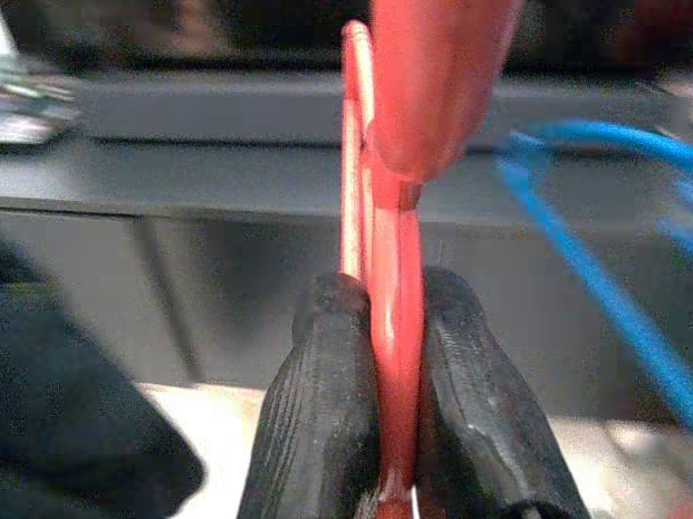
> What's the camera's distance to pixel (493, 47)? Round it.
2 in
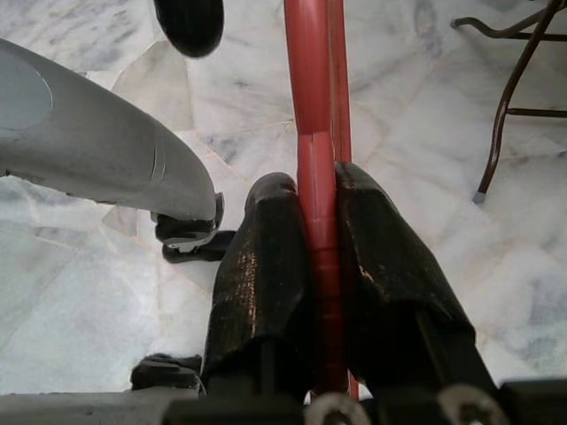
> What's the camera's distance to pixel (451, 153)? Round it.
39 in
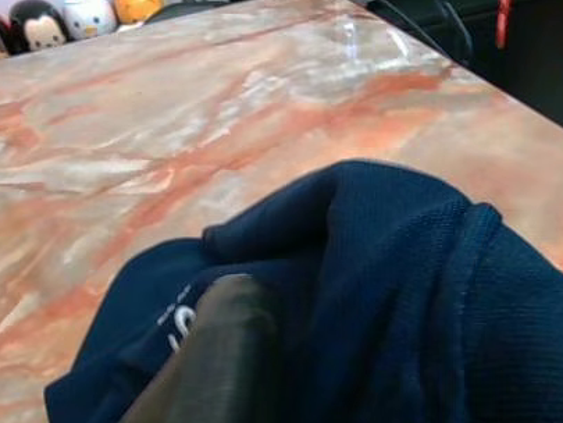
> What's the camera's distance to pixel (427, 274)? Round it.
3 in
